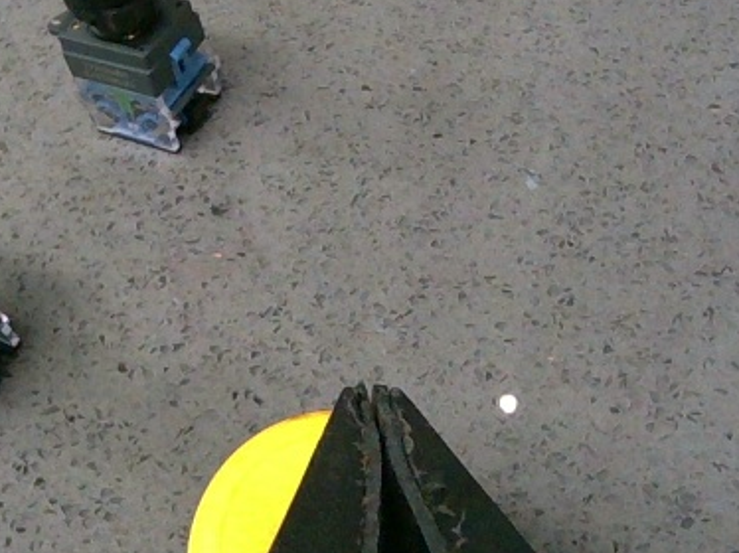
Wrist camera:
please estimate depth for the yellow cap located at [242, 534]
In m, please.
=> 0.099 metres
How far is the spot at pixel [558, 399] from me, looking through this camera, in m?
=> 0.188 metres
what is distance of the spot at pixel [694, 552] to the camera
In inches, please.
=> 6.7 inches
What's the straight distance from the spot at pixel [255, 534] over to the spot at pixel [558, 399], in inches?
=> 4.2 inches
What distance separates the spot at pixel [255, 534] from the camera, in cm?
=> 9.9 centimetres
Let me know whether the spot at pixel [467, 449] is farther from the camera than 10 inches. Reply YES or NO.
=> NO
